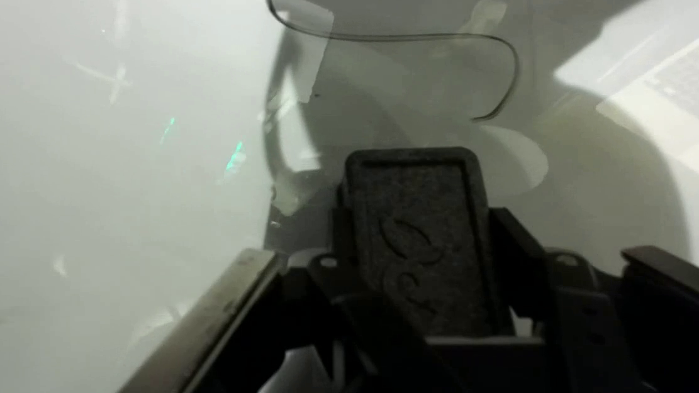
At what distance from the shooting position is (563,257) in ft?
0.418

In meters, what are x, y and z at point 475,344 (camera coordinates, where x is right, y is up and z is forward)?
(0.026, -0.031, 0.096)

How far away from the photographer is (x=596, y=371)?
7.8cm

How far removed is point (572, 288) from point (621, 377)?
34mm

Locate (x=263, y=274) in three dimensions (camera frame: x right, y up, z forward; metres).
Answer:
(-0.021, -0.019, 0.114)

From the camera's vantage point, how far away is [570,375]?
0.254 feet

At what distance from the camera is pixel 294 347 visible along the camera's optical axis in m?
0.120

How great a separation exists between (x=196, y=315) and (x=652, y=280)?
109 mm

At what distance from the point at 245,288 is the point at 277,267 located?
0.012m

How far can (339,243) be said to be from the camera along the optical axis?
0.136m

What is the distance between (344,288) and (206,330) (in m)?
0.031

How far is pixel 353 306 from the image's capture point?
0.097 metres

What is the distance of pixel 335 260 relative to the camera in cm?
12.5

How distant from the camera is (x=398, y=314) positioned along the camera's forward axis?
0.095 meters

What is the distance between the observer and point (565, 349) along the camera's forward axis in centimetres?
8.5

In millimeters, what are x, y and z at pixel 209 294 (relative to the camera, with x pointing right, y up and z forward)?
(-33, -23, 107)
